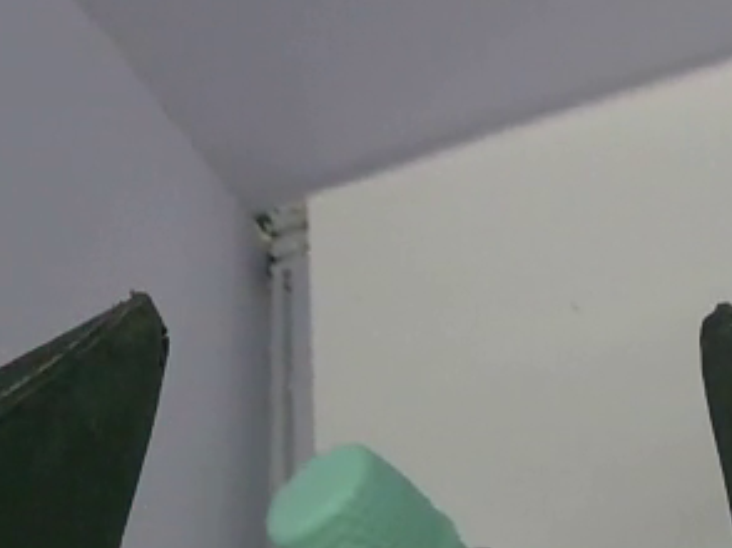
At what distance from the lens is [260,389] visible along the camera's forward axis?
2.851 feet

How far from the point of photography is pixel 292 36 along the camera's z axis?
2.651ft

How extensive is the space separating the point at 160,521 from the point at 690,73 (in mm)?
569

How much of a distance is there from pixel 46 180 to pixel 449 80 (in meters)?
0.36

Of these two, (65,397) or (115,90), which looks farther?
(115,90)

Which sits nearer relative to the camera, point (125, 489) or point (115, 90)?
point (125, 489)

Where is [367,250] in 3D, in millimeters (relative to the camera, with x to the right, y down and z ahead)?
(3, -22, 869)

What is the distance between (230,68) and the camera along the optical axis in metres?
0.83

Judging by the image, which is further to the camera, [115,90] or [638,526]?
[115,90]

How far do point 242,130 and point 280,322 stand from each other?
0.17 meters

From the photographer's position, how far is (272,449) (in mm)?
836

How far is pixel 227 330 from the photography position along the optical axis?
84.4 centimetres

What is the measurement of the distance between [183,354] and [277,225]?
22.3 centimetres

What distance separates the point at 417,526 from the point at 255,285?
2.184ft

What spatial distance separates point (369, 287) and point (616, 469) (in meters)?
0.27

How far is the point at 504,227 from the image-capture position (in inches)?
32.43

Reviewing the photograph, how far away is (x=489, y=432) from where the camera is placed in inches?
28.65

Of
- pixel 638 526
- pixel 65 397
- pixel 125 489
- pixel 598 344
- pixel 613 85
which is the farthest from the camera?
pixel 613 85

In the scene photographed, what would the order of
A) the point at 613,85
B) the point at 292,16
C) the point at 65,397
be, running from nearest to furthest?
the point at 65,397
the point at 292,16
the point at 613,85

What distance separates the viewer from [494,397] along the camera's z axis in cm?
74.2

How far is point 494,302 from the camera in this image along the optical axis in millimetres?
788

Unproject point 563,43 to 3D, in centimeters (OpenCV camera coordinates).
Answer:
(17.1, -19.8, 81.8)

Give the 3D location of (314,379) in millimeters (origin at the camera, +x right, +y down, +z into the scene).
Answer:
(-40, 85, 815)
